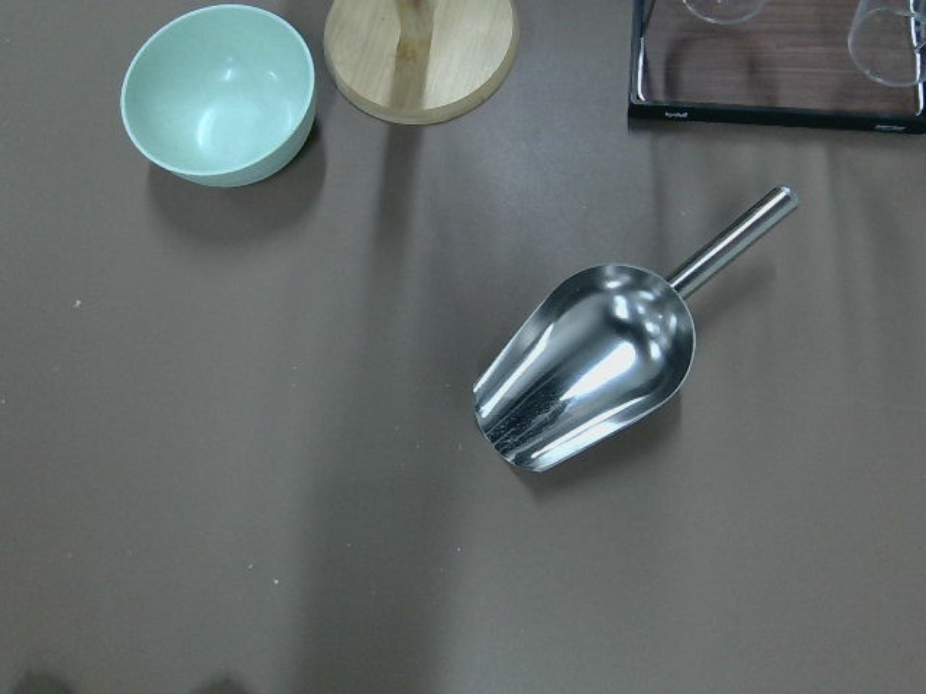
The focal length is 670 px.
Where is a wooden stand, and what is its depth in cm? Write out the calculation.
Position in the image: (413, 61)
Edge pixels: (327, 62), (512, 62)
Size in the image = 512 - 327 = 185 px
Physical size ~ 14.0 cm
Distance = focal length * physical size / size in the image = 670 * 14.0 / 185 = 50.7 cm
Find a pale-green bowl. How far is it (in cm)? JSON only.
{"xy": [220, 86], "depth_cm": 50.6}
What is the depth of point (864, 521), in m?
0.410
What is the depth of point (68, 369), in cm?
47.0
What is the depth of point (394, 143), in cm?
49.8
